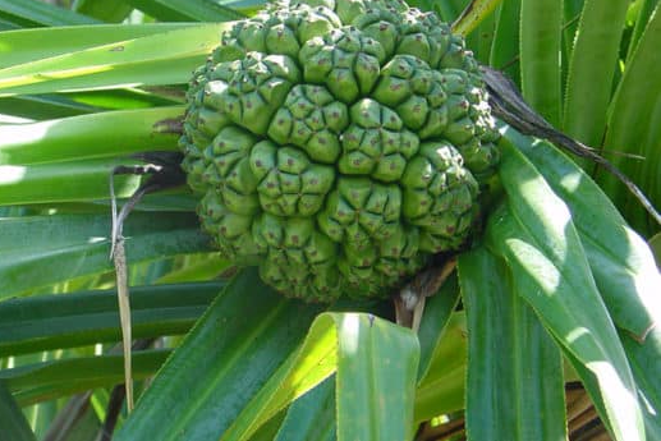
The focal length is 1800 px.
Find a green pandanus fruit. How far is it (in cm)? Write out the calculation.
Pixel: (339, 142)
Opposite edges: (209, 232), (469, 53)
Apparent size = √((469 - 209)² + (232 - 53)²) = 316 px
True size ≈ 18.2 cm
Distance from the camera = focal length · true size / apparent size = 1800 · 18.2 / 316 = 103.7 cm
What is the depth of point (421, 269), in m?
1.069
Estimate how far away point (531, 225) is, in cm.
98.7
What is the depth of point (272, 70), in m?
1.032
